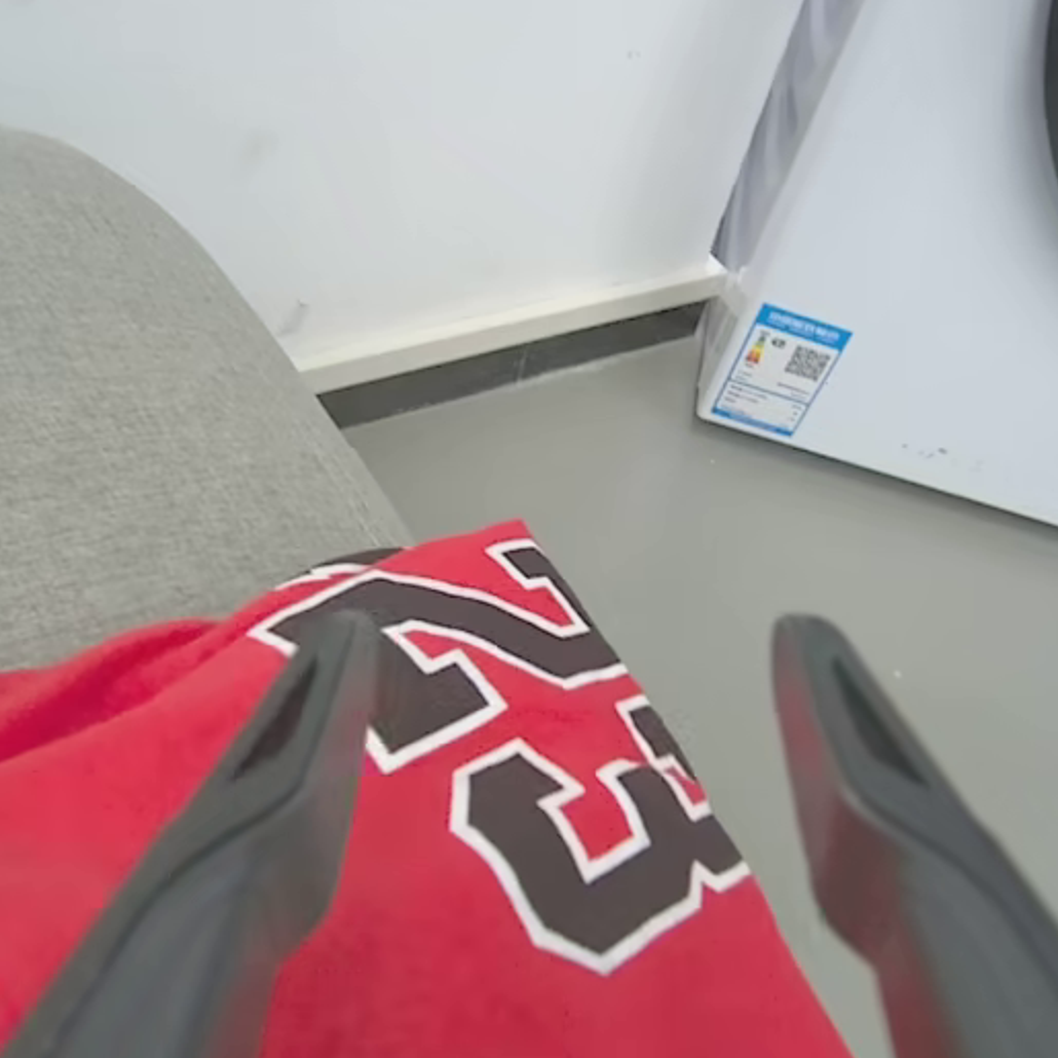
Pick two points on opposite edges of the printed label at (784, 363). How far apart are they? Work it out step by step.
Actual size ≈ 10.0 cm
Endpoints: (752, 426), (808, 319)
Size in pixels = sqrt((808 - 752)^2 + (426 - 319)^2) = 121 px
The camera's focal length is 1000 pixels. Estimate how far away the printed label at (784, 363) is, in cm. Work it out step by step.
Distance from the camera = focal length * actual size / size in pixels = 1000 * 10.0 / 121 = 82.6 cm
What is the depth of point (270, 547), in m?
0.236
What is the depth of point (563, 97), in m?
0.623
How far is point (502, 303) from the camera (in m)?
0.728
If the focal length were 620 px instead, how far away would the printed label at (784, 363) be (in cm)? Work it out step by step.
Distance from the camera = focal length * actual size / size in pixels = 620 * 10.0 / 121 = 51.2 cm
